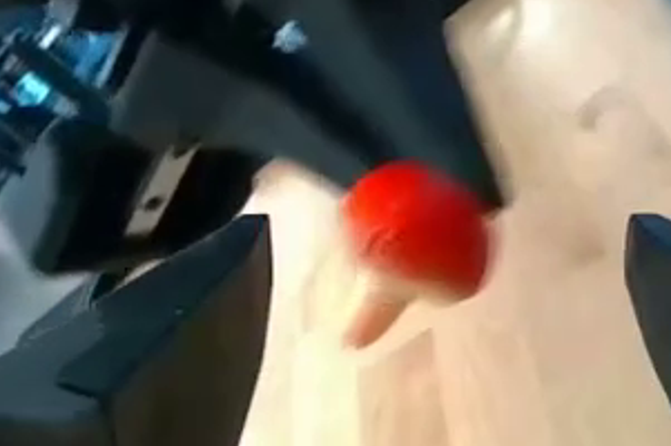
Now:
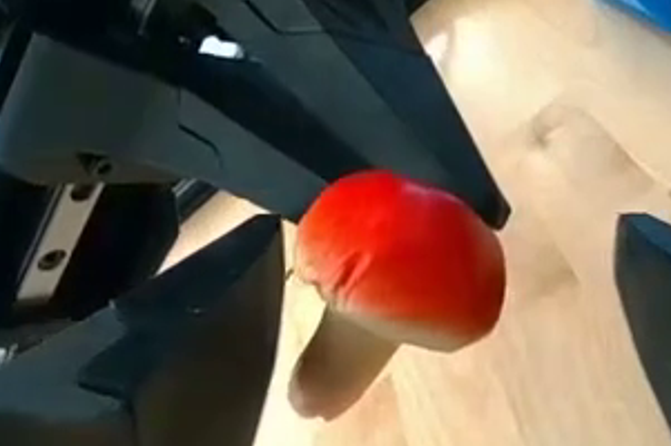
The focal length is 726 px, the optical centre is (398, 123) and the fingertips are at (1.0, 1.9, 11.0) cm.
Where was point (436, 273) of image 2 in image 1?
[439, 249]
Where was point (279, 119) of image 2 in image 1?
[333, 112]
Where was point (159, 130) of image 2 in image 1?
[239, 114]
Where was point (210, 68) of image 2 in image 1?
[281, 63]
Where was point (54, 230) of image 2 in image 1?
[157, 181]
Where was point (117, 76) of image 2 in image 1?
[208, 70]
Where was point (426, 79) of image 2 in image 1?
[450, 86]
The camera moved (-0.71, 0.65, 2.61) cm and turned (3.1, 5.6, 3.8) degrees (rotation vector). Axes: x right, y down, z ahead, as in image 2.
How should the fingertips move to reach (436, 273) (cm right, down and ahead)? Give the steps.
Match in image 1: (439, 249)
Lens distortion: small
Without the rotation = (439, 249) rotated by (-3.1, -5.6, -3.8) degrees = (378, 289)
Shift in x = 378 - 436 = -58 px
Pixels from centre = 378 - 398 = -20 px
Depth = (focal length * move right - pixels from centre * move ahead) / shift = (726 * (-0.71) - (-20) * 2.61) / (-58) = (-515.46 - (-52.2)) / (-58) = -463.26 / (-58) = 8.0 cm
Right of the camera = (x - centre x) * depth / focal length = (436 - 398) * 8.0 / 726 = 0.4 cm
Down from the camera = (y - centre y) * depth / focal length = (273 - 123) * 8.0 / 726 = 1.7 cm
From the fingertips = (right, down, depth) - fingertips = (0.4, 1.7, 8.0) - (1.0, 1.9, 11.0) = (-0.6, -0.2, -3.0) cm
Between the fingers? maybe
